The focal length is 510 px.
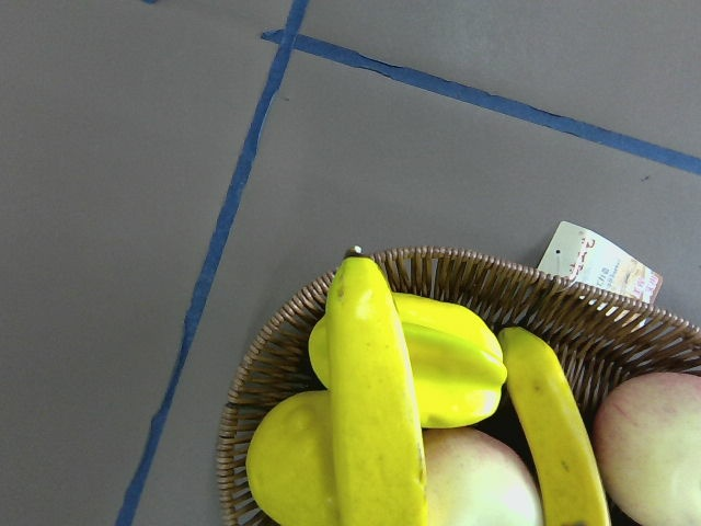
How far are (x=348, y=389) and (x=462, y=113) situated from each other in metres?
0.197

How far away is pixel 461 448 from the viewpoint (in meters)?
0.253

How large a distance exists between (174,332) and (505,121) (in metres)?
0.248

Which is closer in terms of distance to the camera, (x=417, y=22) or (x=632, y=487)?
(x=632, y=487)

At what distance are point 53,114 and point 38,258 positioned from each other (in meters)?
0.093

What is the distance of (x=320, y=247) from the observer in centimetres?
32.0

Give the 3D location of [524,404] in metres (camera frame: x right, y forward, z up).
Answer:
(0.090, 0.265, -0.075)

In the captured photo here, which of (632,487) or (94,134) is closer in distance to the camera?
(632,487)

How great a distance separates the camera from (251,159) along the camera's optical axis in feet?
1.060

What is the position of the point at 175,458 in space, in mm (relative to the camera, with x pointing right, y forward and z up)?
(-111, 318, -124)

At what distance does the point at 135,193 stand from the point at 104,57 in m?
0.091

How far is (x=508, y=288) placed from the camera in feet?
0.920

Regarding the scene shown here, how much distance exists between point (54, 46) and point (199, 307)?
19.6 cm

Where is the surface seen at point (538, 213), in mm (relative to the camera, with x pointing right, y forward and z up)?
(117, 318, 30)

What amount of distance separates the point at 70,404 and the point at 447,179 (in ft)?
0.914

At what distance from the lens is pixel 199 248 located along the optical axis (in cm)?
32.2

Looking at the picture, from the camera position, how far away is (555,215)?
31.7 cm

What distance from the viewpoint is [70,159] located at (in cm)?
32.6

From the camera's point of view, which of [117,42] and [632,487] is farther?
[117,42]

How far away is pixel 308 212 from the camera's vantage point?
1.053 ft

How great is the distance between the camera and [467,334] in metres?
0.257
